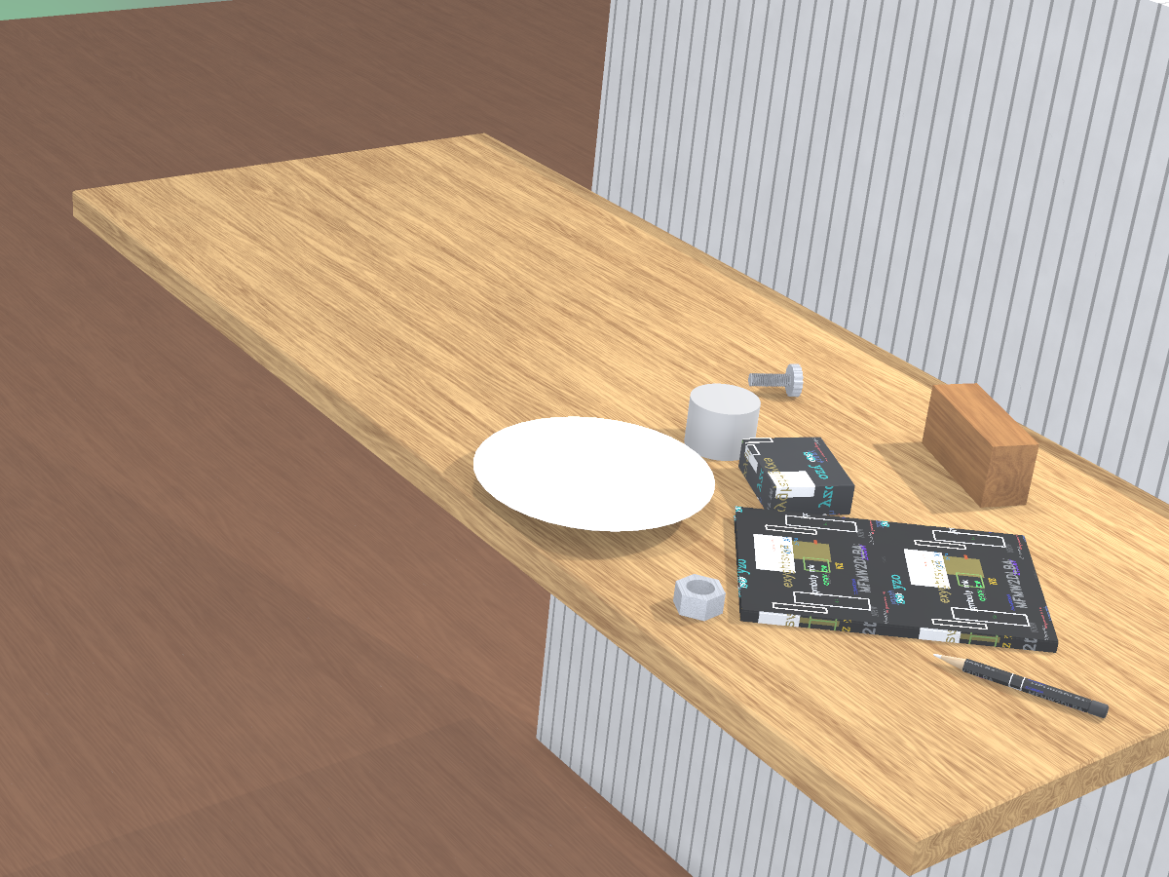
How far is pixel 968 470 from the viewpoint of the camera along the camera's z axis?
1.635m

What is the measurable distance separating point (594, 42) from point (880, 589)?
15.970ft

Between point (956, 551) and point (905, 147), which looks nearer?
point (956, 551)

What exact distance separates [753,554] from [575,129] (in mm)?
3986

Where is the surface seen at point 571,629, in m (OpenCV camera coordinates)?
(-0.018, 0.260, 2.740)

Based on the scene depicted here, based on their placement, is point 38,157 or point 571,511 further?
point 38,157

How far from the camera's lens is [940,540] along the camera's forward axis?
60.79 inches

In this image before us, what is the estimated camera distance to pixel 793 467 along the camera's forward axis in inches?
62.64

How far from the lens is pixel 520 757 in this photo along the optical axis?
2826 mm

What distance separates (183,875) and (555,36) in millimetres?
4068

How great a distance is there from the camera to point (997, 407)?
5.450 feet

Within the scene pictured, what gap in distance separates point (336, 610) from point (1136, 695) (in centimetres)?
189.8

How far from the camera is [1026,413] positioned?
200.0 centimetres

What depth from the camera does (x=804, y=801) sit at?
2410 mm

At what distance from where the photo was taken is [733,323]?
6.267 ft

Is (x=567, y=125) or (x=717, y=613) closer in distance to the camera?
(x=717, y=613)

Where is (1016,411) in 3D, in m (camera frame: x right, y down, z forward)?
(0.432, -0.027, 2.010)
